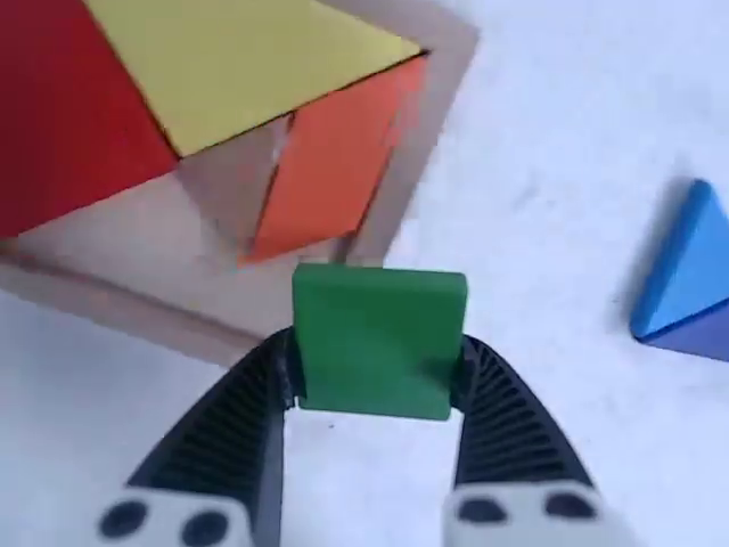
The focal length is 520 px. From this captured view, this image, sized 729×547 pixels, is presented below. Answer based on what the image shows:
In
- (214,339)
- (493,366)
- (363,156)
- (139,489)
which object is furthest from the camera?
(214,339)

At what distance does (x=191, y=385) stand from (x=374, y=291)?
0.341 feet

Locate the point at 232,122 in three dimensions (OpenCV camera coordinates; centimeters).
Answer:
(-3.3, -3.8, 13.7)

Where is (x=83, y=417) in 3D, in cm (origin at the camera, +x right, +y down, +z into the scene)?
(-10.1, 5.6, 19.1)

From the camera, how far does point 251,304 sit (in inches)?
6.73

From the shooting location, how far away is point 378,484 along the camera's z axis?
20.3 cm

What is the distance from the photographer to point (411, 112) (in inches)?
5.38

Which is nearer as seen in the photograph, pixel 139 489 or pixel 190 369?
pixel 139 489

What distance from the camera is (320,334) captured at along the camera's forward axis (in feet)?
0.388

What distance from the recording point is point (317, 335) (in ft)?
0.389

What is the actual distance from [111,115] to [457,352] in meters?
0.109

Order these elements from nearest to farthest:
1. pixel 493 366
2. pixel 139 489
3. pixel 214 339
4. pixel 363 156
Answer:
1. pixel 139 489
2. pixel 493 366
3. pixel 363 156
4. pixel 214 339

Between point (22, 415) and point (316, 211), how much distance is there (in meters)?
0.139

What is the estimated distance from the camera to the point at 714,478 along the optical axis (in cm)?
19.6

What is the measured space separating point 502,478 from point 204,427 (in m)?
0.052

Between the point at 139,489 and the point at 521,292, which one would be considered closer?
the point at 139,489

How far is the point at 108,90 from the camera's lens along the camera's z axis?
0.445 feet

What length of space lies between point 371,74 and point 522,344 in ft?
0.334

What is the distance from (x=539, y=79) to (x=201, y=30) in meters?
0.091

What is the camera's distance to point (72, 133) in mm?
140

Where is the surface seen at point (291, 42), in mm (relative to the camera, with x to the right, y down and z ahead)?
(-16, -55, 127)

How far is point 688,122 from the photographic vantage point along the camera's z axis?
0.486 feet

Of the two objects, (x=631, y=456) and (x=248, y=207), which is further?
(x=631, y=456)
